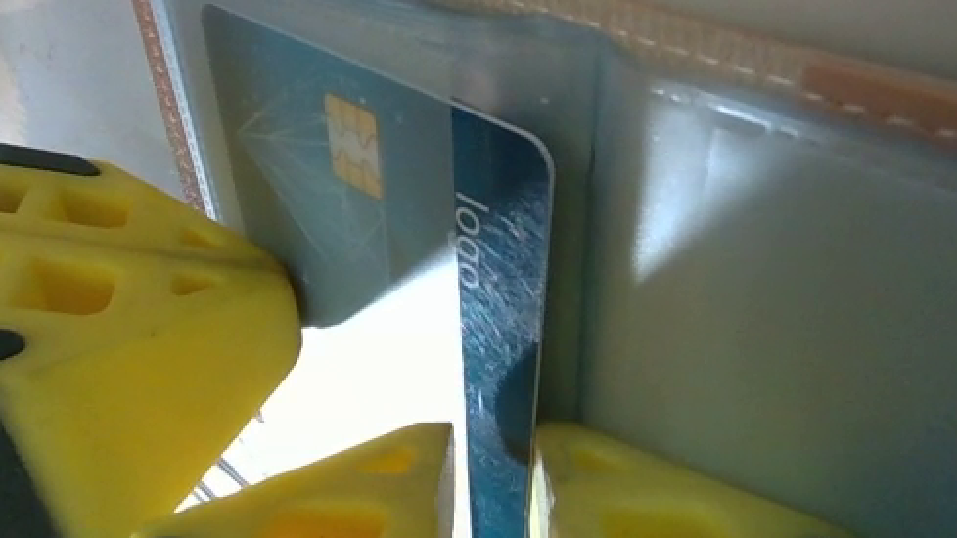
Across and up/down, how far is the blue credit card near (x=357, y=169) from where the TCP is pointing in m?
0.016 m to the left / 0.033 m up.
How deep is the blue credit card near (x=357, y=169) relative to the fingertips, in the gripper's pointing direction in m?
Approx. 0.013 m.
